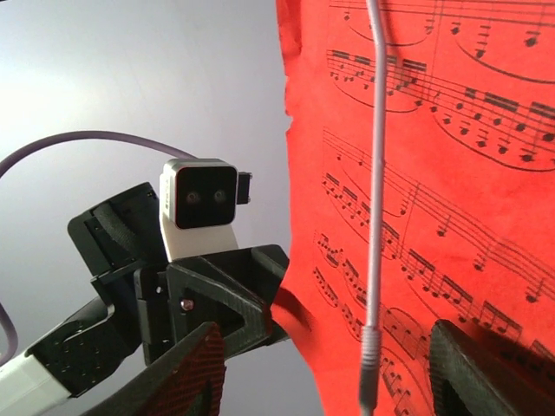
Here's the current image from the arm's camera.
the red page at (536, 251) separation from fingertips	53 mm
